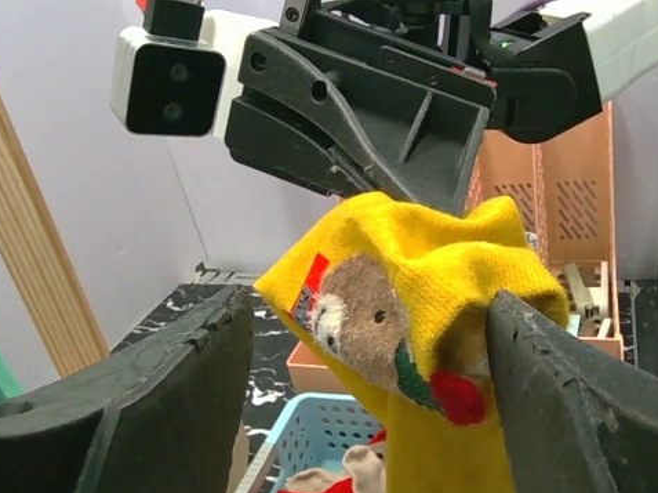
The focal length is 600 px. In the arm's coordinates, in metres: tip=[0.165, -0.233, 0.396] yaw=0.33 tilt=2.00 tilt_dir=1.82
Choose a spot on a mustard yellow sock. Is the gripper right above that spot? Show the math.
Mustard yellow sock: pixel (381, 289)
Spot straight below the gripper: (370, 313)
Gap right in the picture: about 0.003 m
Gap up in the picture: about 0.002 m
Picture right, in the arm's axes = (cos(yaw), sin(yaw)) = (cos(0.33), sin(0.33)) = (0.946, 0.324)
Picture up, in the arm's axes = (-sin(yaw), cos(yaw)) = (-0.324, 0.946)
Move = gap right * picture right + gap up * picture up = 0.003 * (0.946, 0.324) + 0.002 * (-0.324, 0.946) = (0.002, 0.003) m
Target = tip + move = (0.165, -0.233) + (0.002, 0.003) = (0.167, -0.230) m
Length of the move = sqrt(0.002^2 + 0.003^2) = 0.004 m
Lined up (within 0.02 m)? 0.004 < 0.02, so yes
